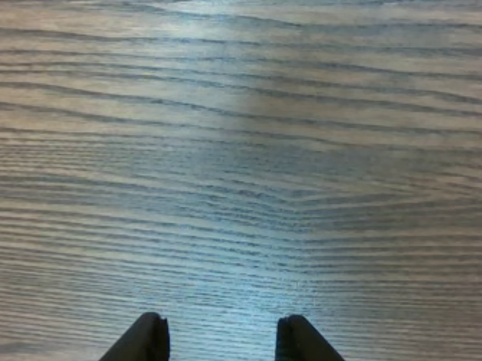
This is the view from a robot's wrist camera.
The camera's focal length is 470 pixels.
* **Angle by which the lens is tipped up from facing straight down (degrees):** 20
